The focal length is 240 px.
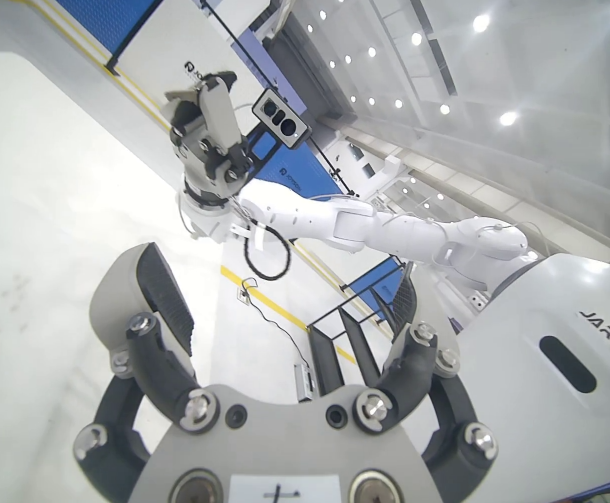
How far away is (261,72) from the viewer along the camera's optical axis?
234.4cm

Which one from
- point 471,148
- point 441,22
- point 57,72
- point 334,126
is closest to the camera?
point 57,72

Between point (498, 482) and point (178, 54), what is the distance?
3266 millimetres

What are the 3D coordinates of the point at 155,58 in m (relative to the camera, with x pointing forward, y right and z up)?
(2.154, -1.470, 1.907)

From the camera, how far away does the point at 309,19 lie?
306.66 inches

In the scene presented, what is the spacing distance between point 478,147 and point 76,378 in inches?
354.36

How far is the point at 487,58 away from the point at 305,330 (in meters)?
7.277

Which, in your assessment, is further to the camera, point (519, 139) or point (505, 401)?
point (519, 139)

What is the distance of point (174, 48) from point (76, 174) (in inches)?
106.18

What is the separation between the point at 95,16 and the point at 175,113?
3194 mm

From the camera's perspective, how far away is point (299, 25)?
7.897 m

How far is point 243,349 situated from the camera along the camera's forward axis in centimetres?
154.1

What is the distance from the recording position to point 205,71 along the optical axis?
2.286 metres

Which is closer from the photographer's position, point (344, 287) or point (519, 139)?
point (344, 287)

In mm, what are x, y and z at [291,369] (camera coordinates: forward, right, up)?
(1804, -104, -903)

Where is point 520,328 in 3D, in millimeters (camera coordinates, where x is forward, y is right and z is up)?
(324, 295, -106)

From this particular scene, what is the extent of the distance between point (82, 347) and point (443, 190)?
816.2 centimetres

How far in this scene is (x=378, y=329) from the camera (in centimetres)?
579.9

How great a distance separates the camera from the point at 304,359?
2014mm

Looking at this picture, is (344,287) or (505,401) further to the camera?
(344,287)

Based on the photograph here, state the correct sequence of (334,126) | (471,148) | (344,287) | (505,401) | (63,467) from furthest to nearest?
(334,126) → (471,148) → (344,287) → (505,401) → (63,467)

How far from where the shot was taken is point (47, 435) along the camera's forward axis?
0.574 feet

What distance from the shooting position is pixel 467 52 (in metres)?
5.511
